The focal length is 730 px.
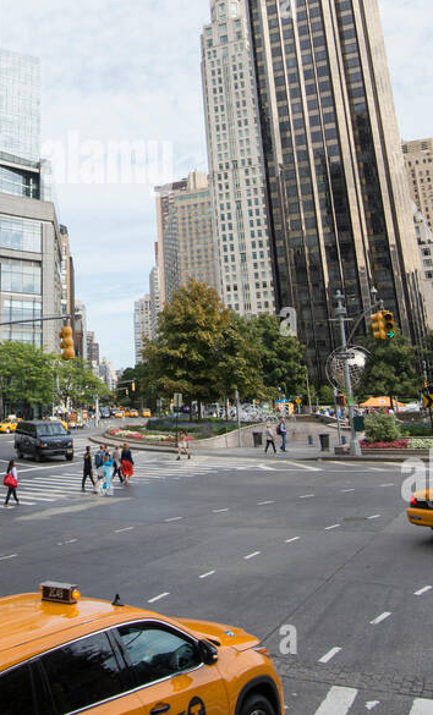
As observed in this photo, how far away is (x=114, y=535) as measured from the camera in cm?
1871

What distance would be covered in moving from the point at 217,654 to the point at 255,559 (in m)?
9.25

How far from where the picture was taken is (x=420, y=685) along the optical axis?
870cm

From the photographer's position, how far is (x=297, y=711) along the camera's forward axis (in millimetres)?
7977

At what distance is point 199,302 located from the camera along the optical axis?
5297 centimetres

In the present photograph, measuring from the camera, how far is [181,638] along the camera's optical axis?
5861mm

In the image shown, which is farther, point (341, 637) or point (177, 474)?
point (177, 474)

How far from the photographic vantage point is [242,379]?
2059 inches

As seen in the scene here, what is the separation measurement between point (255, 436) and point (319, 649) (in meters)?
40.6

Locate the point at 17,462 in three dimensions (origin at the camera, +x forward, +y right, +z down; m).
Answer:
(43.34, -11.89, 5.89)

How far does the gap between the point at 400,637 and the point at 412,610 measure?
122 centimetres

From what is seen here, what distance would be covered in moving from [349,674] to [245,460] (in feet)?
103

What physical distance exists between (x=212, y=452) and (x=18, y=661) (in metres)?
42.7

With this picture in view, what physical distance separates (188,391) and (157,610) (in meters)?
41.9

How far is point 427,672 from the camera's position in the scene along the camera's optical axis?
29.7ft

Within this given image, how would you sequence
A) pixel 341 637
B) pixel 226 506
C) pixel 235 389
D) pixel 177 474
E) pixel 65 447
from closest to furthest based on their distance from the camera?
pixel 341 637
pixel 226 506
pixel 177 474
pixel 65 447
pixel 235 389

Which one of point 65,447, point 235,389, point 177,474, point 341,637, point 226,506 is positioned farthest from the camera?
point 235,389

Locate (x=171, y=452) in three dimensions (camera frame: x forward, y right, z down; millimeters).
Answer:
(46570, -3053, 5420)

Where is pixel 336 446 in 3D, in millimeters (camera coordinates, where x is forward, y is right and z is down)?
(41618, 6043, 4245)

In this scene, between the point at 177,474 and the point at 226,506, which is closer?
the point at 226,506

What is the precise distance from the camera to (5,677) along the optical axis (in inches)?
176

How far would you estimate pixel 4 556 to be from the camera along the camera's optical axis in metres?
16.6

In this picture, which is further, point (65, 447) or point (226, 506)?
point (65, 447)
